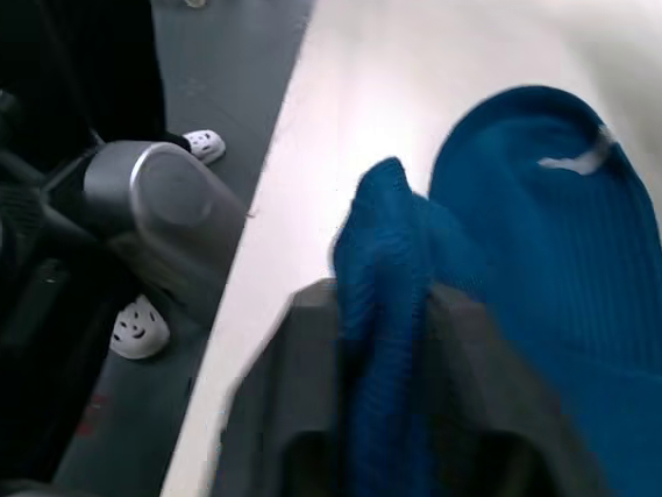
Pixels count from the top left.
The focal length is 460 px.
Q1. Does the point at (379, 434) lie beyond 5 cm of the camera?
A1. yes

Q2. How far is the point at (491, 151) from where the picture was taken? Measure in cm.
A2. 17.2 cm

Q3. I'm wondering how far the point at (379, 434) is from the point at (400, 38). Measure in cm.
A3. 20.8 cm

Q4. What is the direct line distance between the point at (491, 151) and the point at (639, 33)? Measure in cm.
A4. 13.8 cm

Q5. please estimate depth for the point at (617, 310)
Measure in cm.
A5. 13.5 cm

